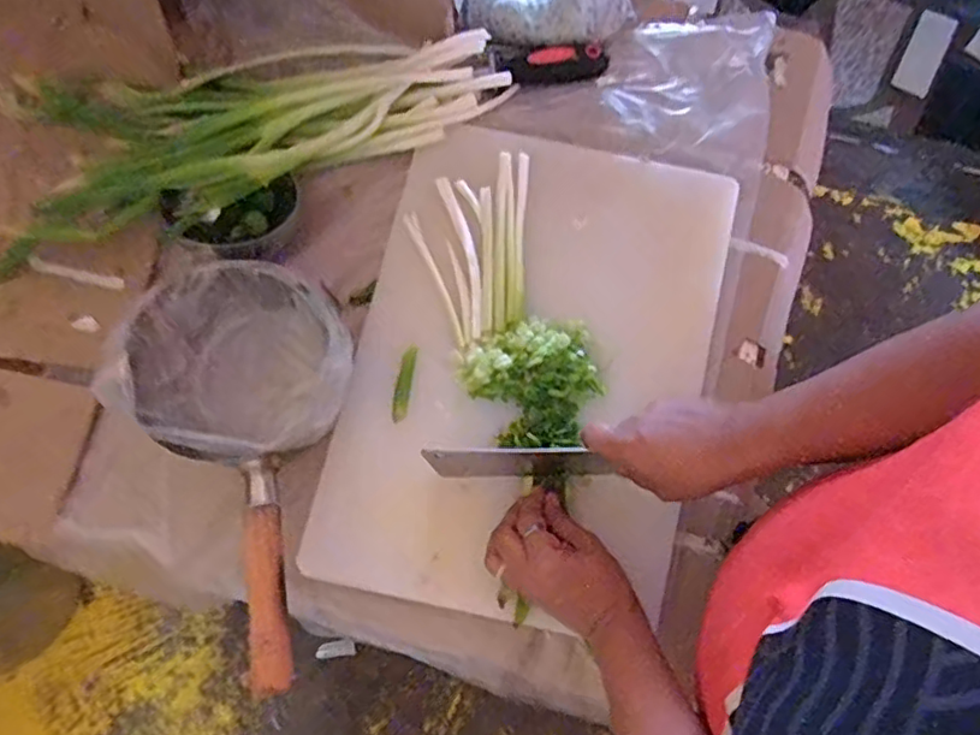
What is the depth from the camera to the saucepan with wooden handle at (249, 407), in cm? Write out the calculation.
Opposite edges: (328, 293), (252, 686)
Real size parallel to the image plane ≈ 32.2 cm
Size in the image = sqrt((328 - 252)^2 + (686 - 293)^2) = 400 px
Focal length ≈ 700 px
Distance from the camera = focal length * real size / size in the image = 700 * 32.2 / 400 = 56.4 cm
